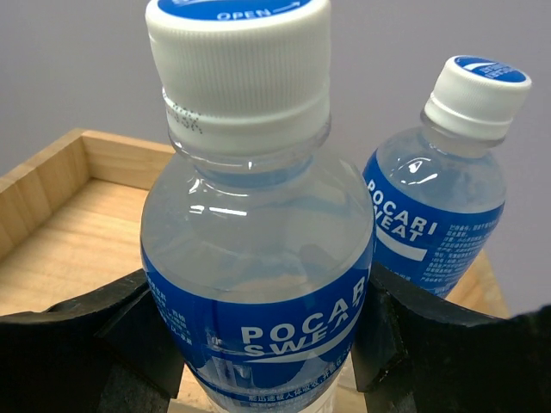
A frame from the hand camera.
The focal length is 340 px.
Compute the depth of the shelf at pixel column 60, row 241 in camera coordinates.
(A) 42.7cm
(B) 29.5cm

(B) 29.5cm

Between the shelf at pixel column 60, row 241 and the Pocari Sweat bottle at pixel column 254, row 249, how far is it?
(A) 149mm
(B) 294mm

(B) 294mm

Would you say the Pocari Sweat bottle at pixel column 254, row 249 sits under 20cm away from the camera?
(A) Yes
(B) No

(A) Yes

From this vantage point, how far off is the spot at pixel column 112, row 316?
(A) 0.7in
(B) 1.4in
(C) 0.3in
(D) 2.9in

(D) 2.9in

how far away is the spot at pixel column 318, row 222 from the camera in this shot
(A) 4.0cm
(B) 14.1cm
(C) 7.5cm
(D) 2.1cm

(C) 7.5cm

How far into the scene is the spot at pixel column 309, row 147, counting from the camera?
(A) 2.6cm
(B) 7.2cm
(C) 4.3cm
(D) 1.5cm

(B) 7.2cm

